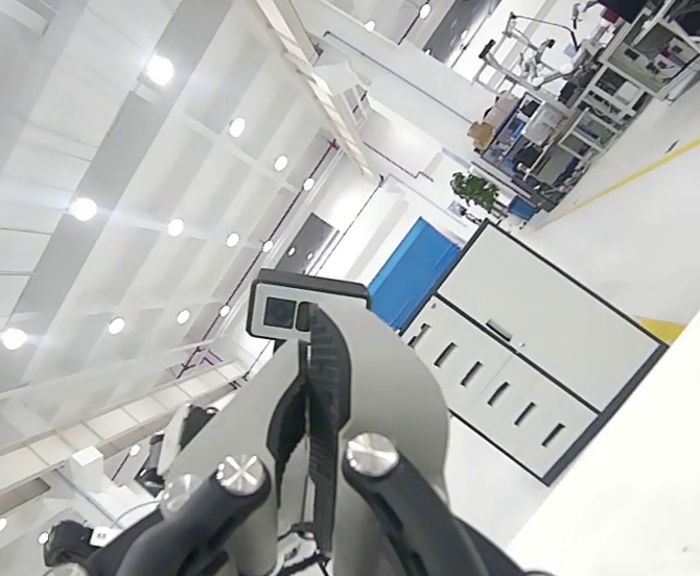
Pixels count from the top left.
Q1. In this picture, how far from the camera is the point at 534,369? I need it in meters.
A1. 2.21

Q2. How far away from the viewer does the point at 474,399 sit? I need it in meters.
A2. 2.26

Q3. How far does the point at 557,334 lie from the point of view of this shot? I need it in meters.
A3. 2.20

Q4. Depth to the point at 542,365, please. I need it in meters.
A4. 2.21

Q5. Depth estimate for the point at 546,322, please. I need it in meters.
A5. 2.21

